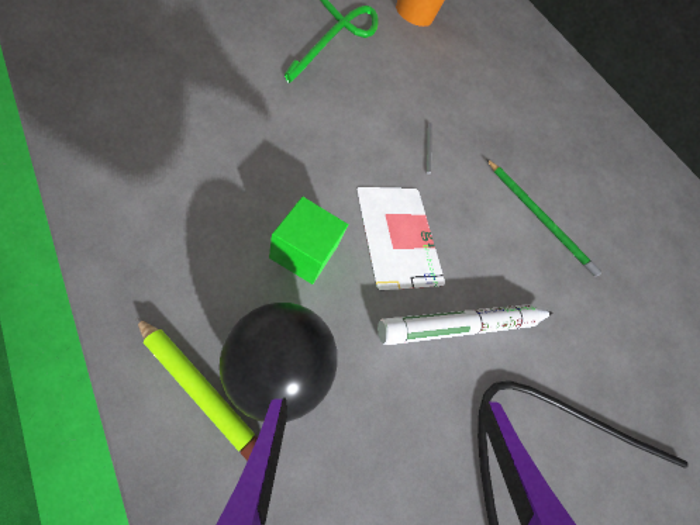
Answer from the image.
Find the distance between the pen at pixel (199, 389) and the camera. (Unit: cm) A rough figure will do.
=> About 17 cm from the camera.
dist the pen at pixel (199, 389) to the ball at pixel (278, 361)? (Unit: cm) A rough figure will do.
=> It comes to 6 cm.
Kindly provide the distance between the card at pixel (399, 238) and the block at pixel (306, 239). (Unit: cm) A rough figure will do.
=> About 9 cm apart.
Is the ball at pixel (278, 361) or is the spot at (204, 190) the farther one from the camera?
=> I think the spot at (204, 190).
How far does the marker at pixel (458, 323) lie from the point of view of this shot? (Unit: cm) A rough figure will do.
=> The depth is 22 cm.
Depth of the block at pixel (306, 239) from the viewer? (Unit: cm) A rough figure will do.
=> 19 cm from the camera.
